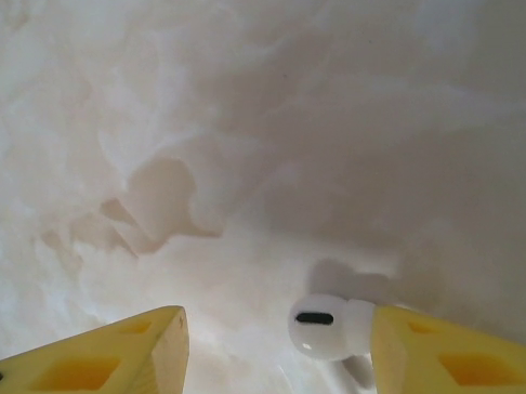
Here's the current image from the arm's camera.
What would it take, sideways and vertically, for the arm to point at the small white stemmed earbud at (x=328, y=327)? 0.012 m to the right / 0.010 m down
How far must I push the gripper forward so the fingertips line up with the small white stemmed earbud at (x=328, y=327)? 0.009 m
